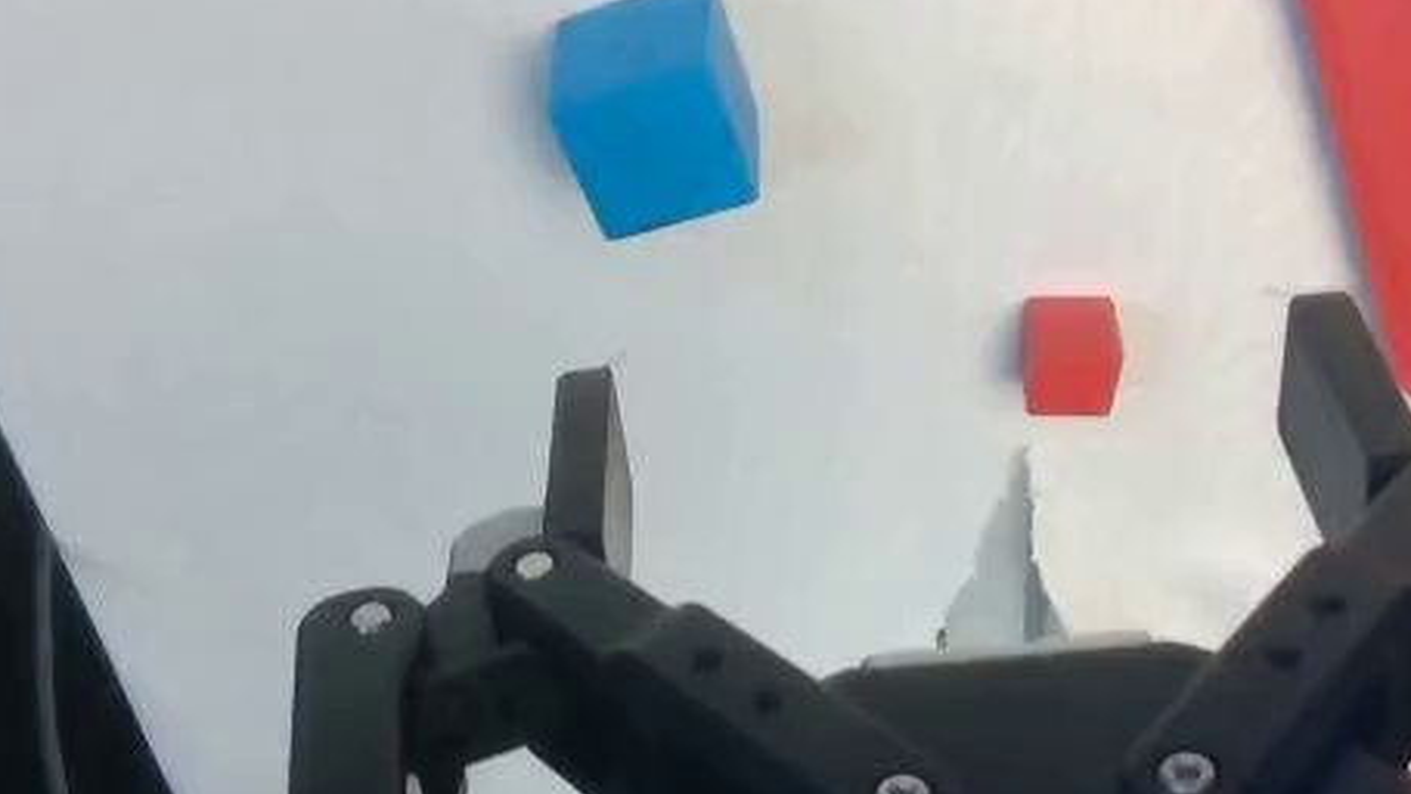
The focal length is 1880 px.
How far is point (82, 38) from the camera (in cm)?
58.4
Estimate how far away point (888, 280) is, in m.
0.638
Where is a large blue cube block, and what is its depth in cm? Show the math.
Position in the image: (652, 107)
Endpoints: (620, 2), (685, 219)
Size in the image = √((685 − 620)² + (219 − 2)²) = 227 px
Actual size ≈ 6.4 cm
Distance from the camera = focal length × actual size / size in the image = 1880 × 6.4 / 227 = 53.0 cm
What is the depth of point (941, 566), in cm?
73.7
